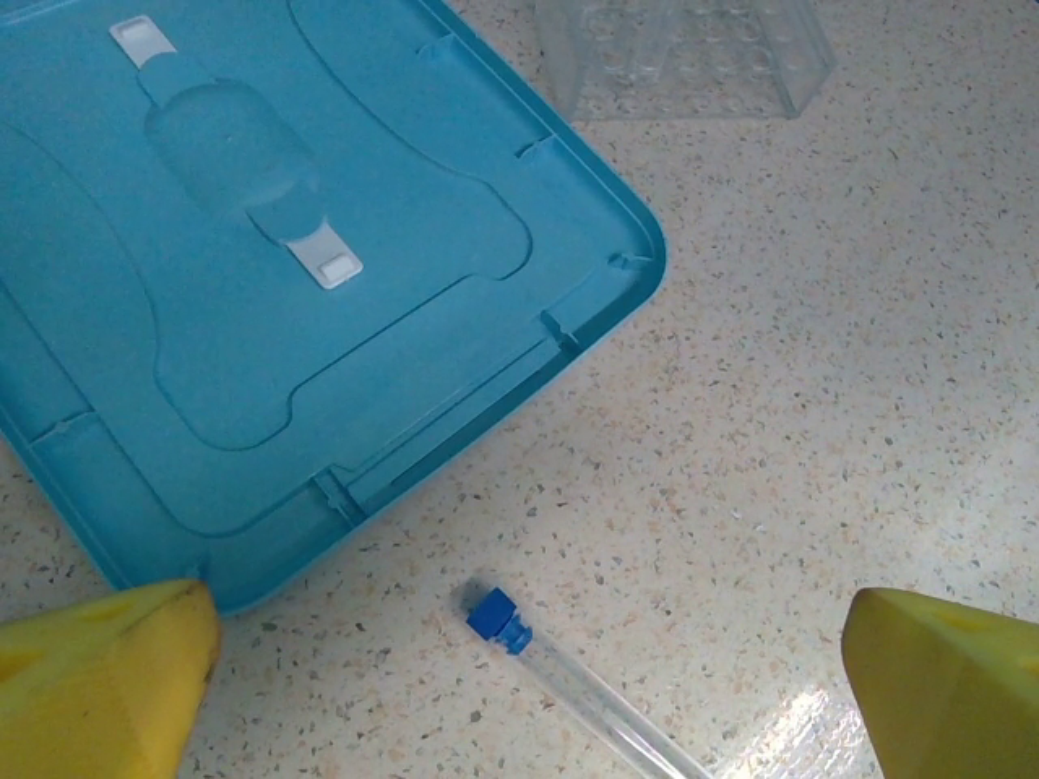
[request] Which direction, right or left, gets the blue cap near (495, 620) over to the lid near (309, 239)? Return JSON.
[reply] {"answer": "left"}
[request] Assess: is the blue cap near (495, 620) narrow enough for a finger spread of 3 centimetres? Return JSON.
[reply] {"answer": true}
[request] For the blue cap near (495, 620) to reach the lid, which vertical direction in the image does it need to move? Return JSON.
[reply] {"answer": "up"}
